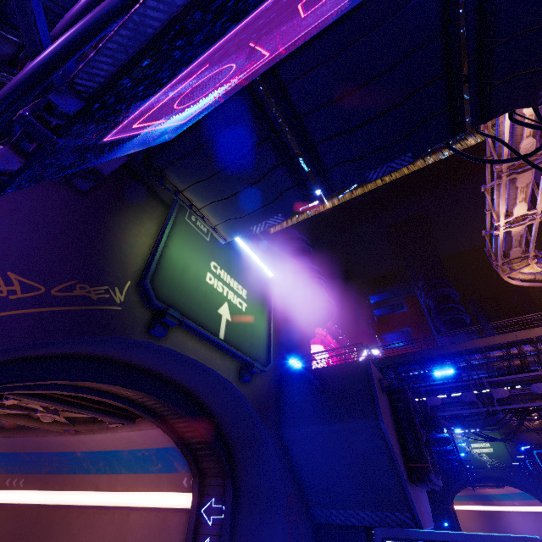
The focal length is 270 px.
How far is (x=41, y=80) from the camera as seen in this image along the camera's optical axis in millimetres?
1948

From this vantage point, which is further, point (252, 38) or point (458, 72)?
point (458, 72)

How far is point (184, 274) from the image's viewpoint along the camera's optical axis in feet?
33.6

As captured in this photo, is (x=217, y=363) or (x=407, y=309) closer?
(x=217, y=363)

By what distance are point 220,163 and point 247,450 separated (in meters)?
12.9

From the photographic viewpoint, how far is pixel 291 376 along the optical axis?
1477 centimetres

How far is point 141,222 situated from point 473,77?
35.0 feet

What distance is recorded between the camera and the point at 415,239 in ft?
242

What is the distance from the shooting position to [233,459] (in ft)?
44.2

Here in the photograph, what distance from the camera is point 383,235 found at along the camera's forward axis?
259 feet

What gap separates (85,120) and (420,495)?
18.4 m

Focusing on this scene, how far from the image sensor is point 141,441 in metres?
15.5

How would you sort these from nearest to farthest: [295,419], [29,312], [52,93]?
[52,93], [29,312], [295,419]

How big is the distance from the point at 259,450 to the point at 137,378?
6.71 m

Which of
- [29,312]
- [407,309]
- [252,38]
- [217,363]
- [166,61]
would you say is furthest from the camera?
[407,309]

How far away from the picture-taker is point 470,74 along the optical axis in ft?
21.0

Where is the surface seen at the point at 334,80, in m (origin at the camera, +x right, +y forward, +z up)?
(1.53, 6.50, 4.56)

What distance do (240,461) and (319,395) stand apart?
5.00 metres

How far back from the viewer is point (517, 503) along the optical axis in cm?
5266

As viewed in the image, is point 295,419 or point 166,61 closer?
point 166,61

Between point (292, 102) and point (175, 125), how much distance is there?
310 cm

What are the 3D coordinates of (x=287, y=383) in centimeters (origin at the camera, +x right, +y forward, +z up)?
(89, 1466, -607)

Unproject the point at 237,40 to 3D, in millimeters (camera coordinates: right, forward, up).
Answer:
(-384, 3107, 2646)
